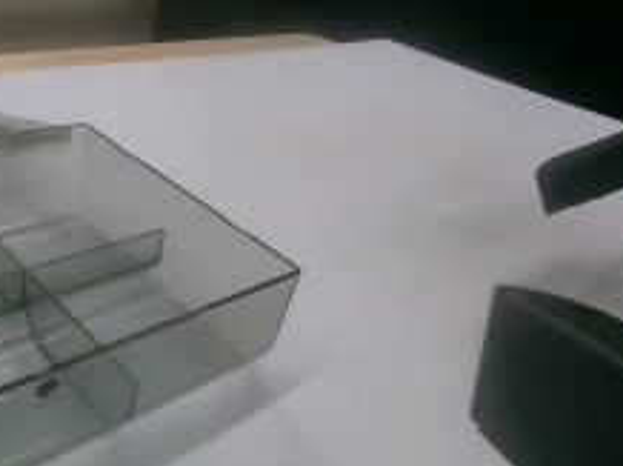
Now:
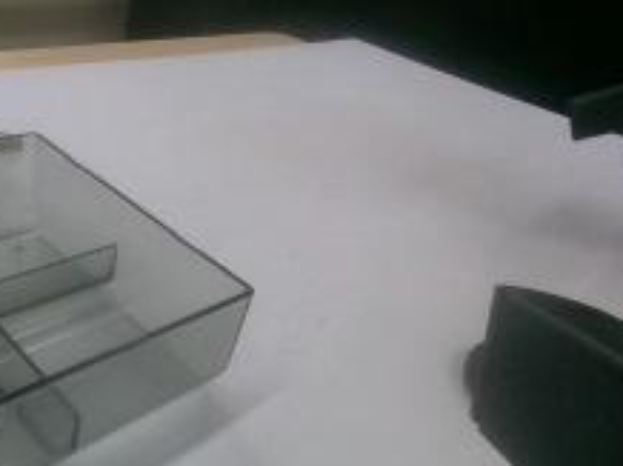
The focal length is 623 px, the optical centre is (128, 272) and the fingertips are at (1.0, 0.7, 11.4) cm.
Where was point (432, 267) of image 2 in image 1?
[471, 258]
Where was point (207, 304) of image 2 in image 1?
[255, 282]
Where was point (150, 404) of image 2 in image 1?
[199, 378]
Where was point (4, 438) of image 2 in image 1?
[63, 405]
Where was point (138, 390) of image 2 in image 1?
[186, 366]
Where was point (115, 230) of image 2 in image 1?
[162, 216]
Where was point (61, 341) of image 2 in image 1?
[110, 320]
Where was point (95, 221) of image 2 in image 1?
[142, 208]
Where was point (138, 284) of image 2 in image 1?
[183, 269]
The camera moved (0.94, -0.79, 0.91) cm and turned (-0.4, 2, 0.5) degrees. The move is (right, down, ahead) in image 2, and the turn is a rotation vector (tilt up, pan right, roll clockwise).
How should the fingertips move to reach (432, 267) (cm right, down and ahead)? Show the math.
Same point in image 1: (471, 258)
Lens distortion: small
Without the rotation = (471, 258) rotated by (0.4, -2, -0.5) degrees = (443, 251)
Shift in y = 251 - 267 = -16 px
Pixels from centre = 251 - 272 = -21 px
Depth = (focal length * move down - pixels from centre * move ahead) / shift = (623 * (-0.79) - (-21) * 0.91) / (-16) = (-492.17 - (-19.11)) / (-16) = -473.06 / (-16) = 29.6 cm
Right of the camera ≈ 14.6 cm
Down from the camera ≈ -0.2 cm
From the fingertips = (right, down, depth) - fingertips = (14.6, -0.2, 29.6) - (1.0, 0.7, 11.4) = (13.6, -0.9, 18.2) cm
Is that point where the fingertips would close? no
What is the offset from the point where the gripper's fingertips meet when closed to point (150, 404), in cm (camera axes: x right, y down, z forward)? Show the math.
Same point in image 1: (199, 378)
Lens distortion: small
Without the rotation = (199, 378) rotated by (0.4, -2, -0.5) degrees = (178, 373)
Shift in y = 373 - 404 = -31 px
Pixels from centre = 373 - 272 = 101 px
Depth = (focal length * move down - pixels from centre * move ahead) / shift = (623 * (-0.79) - 101 * 0.91) / (-31) = (-492.17 - 91.91) / (-31) = -584.08 / (-31) = 18.8 cm
Right of the camera = (x - centre x) * depth / focal length = (150 - 128) * 18.8 / 623 = 0.7 cm
Down from the camera = (y - centre y) * depth / focal length = (404 - 272) * 18.8 / 623 = 4.0 cm
From the fingertips = (right, down, depth) - fingertips = (0.7, 4.0, 18.8) - (1.0, 0.7, 11.4) = (-0.3, 3.3, 7.4) cm
Is that point where the fingertips would close? no
